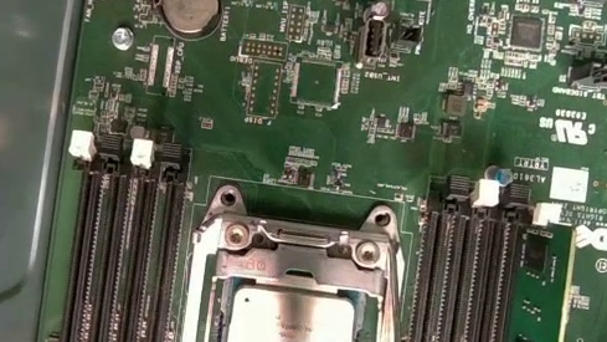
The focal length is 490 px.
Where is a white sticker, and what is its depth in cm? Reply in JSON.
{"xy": [567, 183], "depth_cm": 17.7}
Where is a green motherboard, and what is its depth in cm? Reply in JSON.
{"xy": [277, 152], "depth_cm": 17.9}
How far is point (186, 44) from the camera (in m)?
0.180
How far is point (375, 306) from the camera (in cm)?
17.5
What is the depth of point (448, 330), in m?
0.173
